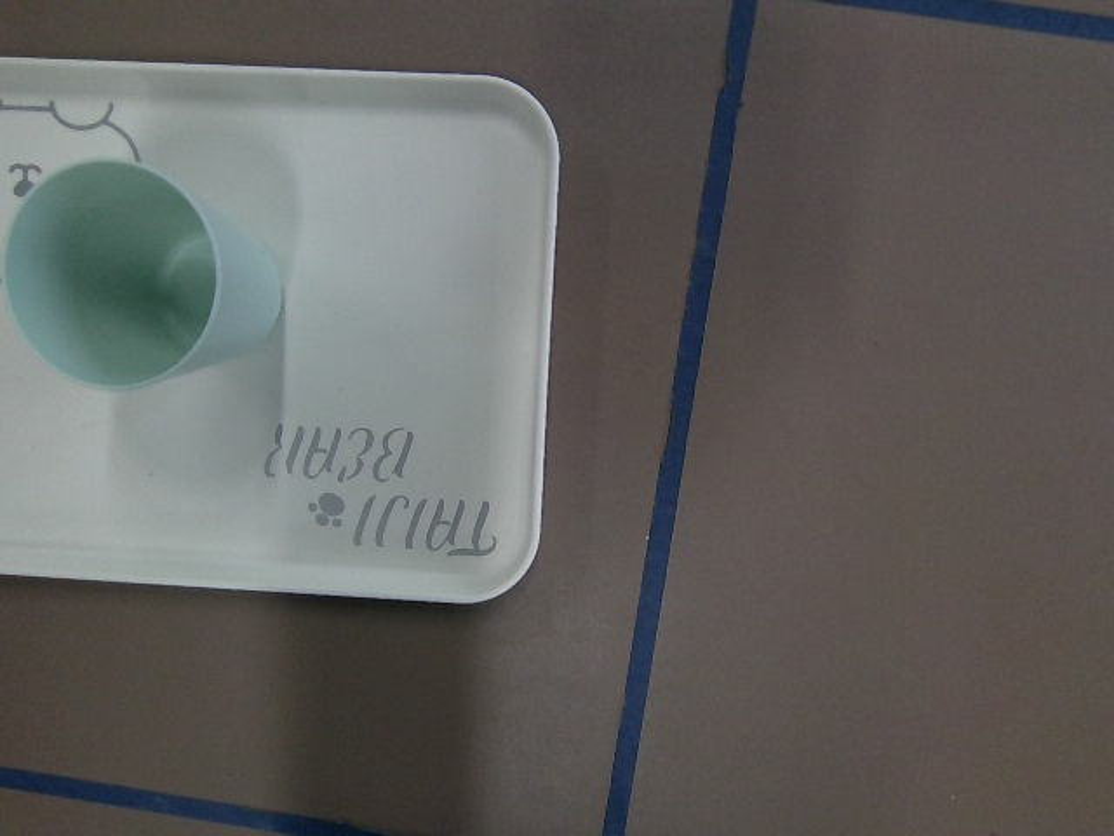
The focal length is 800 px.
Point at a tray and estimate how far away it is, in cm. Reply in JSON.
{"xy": [357, 457], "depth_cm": 35.7}
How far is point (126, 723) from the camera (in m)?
0.369
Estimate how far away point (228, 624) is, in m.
0.364
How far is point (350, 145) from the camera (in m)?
0.347
